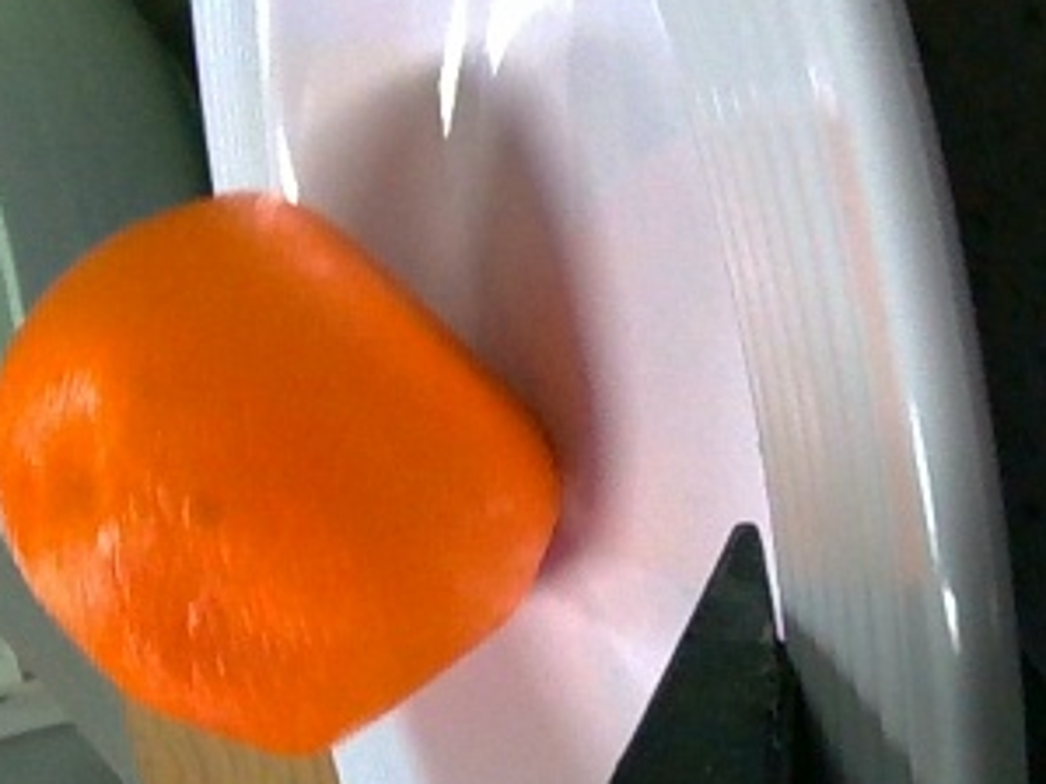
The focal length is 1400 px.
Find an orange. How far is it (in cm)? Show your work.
Position in the image: (274, 498)
Opposite edges: (62, 276), (435, 670)
Span in the image = √((435 - 62)² + (670 - 276)²) = 543 px
Actual span ≈ 6.4 cm
Depth = focal length × actual span / span in the image = 1400 × 6.4 / 543 = 16.5 cm
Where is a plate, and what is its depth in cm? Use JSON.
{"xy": [547, 5], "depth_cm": 16.3}
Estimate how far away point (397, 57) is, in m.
0.196
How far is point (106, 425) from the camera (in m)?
0.152
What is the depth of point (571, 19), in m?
0.158
